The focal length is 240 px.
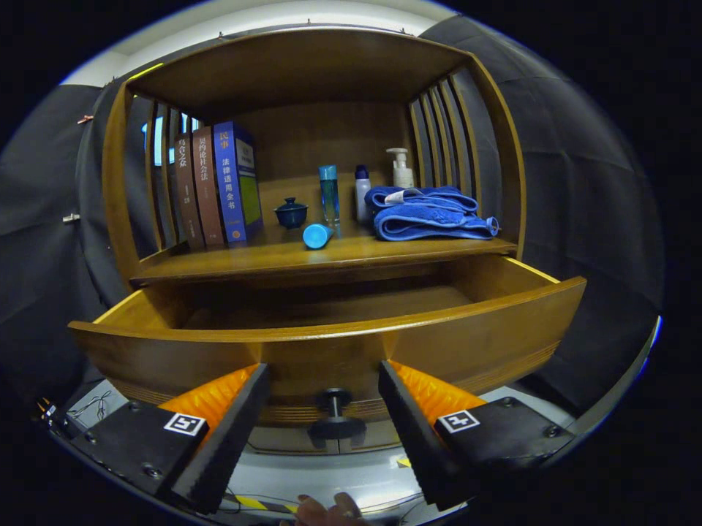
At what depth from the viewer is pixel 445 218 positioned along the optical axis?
29.2 centimetres

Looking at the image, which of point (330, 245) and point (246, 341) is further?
point (330, 245)

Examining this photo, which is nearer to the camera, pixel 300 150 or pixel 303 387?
pixel 303 387

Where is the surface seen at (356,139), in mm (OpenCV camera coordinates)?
(22, -341, 505)

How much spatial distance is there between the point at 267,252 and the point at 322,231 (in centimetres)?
8.1

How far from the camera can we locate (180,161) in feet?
1.054

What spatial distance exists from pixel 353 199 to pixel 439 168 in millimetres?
221

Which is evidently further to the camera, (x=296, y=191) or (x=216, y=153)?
(x=296, y=191)

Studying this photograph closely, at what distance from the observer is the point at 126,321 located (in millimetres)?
177

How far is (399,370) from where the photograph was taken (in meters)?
0.122

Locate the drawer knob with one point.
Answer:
(333,414)

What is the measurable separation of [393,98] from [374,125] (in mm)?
103

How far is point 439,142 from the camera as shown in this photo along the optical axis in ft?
1.438

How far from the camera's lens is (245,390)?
0.093m

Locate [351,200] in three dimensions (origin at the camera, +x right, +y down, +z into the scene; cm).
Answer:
(0.4, -17.3, 56.1)

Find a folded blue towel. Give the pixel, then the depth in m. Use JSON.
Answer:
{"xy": [431, 212], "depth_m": 0.295}

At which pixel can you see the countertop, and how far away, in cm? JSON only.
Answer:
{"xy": [287, 258], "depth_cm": 27.4}

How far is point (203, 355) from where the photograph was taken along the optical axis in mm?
120

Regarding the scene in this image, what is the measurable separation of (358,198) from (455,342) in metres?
0.387

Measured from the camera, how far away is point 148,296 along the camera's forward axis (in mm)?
230
